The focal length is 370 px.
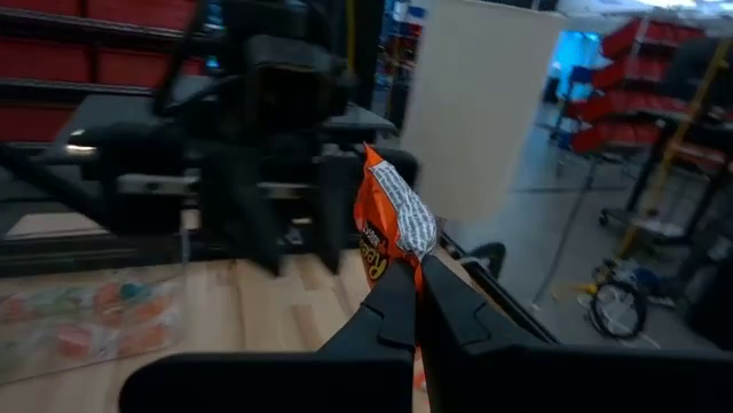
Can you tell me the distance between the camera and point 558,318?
1.95 m

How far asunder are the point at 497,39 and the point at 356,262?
0.41m

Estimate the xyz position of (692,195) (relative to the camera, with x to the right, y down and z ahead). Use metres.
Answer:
(2.931, -0.111, 3.340)

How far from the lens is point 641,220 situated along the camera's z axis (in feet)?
9.29

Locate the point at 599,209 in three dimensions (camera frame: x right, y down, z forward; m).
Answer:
(2.146, 0.013, 3.441)

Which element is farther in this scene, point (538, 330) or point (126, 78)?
point (126, 78)

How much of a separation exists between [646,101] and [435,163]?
13.219ft

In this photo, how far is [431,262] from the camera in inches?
3.95

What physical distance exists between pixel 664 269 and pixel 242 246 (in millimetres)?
3103

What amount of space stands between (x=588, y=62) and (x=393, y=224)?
5.11 metres

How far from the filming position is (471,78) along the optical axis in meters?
0.42

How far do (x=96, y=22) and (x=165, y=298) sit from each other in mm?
2120

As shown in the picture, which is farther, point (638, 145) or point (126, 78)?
point (638, 145)

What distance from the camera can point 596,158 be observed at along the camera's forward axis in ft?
12.97

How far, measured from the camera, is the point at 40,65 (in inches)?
74.87

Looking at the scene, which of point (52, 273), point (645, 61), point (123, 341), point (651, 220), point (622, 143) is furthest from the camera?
point (622, 143)

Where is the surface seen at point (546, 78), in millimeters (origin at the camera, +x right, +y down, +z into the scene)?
(202, -147, 420)

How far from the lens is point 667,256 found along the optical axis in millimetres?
2650

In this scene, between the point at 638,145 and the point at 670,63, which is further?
the point at 638,145

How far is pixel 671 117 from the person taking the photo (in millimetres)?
2807

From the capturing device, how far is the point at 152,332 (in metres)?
0.44

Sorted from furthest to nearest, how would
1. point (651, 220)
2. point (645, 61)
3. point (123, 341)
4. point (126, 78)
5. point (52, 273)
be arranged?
point (645, 61), point (651, 220), point (126, 78), point (52, 273), point (123, 341)

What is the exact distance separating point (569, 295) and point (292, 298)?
208.6 centimetres
